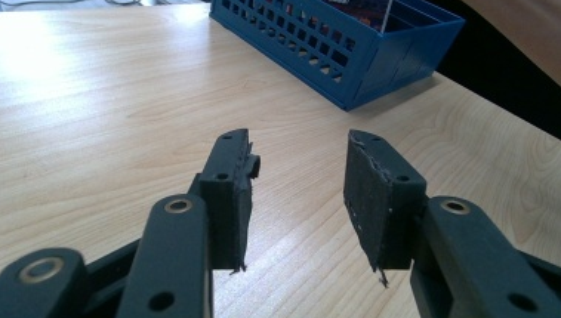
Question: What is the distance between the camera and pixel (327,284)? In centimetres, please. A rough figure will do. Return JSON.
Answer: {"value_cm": 20}

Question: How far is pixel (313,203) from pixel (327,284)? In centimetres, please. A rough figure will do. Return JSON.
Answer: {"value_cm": 6}

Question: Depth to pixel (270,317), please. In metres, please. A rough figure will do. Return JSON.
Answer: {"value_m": 0.17}

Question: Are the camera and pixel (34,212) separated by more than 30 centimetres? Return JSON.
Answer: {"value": false}

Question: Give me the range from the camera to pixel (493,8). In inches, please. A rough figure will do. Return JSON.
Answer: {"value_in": 11}

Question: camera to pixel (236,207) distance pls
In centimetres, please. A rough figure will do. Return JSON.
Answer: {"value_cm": 8}

